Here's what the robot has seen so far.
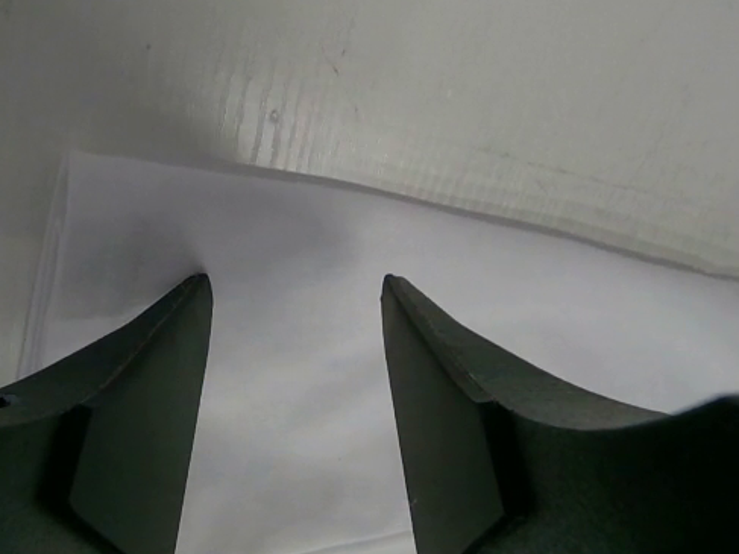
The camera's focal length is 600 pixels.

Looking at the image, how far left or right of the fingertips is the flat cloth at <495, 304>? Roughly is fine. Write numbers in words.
Right seven centimetres.
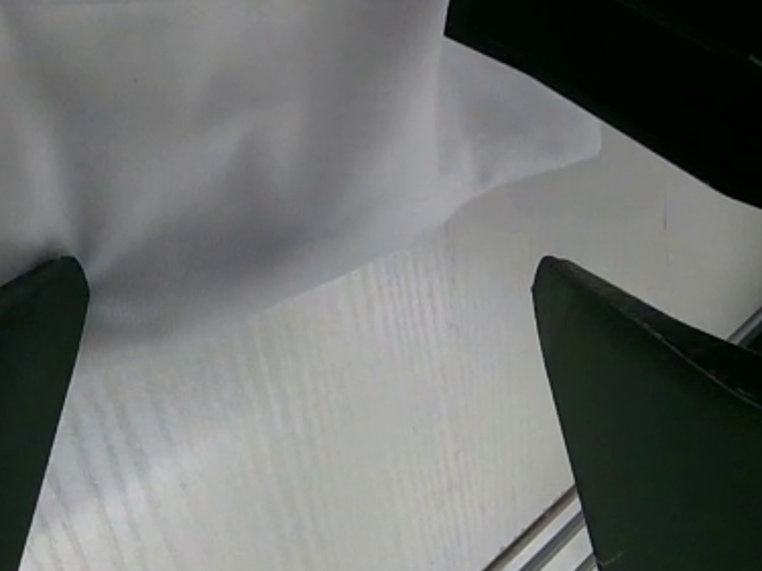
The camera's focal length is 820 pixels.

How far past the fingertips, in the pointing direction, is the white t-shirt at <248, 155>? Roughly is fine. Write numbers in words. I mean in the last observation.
Three centimetres.
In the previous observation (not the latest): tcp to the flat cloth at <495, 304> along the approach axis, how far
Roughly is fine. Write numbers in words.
Three centimetres.
